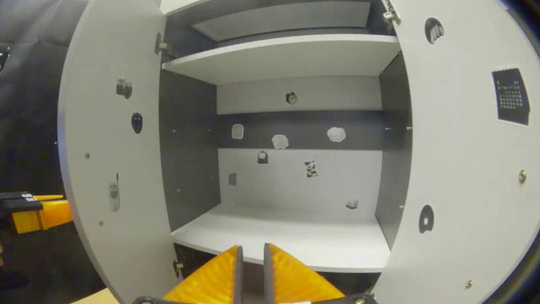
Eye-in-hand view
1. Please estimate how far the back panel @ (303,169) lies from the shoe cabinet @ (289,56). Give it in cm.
Around 35.5 centimeters, point to point.
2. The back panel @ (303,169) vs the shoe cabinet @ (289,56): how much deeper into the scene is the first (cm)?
Roughly 20.6 centimeters.
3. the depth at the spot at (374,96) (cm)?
That's 51.4 centimeters.
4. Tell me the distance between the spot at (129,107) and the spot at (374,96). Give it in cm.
Just about 58.9 centimeters.
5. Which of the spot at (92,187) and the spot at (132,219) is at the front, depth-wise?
The spot at (92,187) is closer to the camera.
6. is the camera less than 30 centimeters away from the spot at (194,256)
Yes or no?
no
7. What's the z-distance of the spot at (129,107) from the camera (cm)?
33.9 centimeters.
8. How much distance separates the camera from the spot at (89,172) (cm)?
Roughly 25.4 centimeters from the viewpoint.
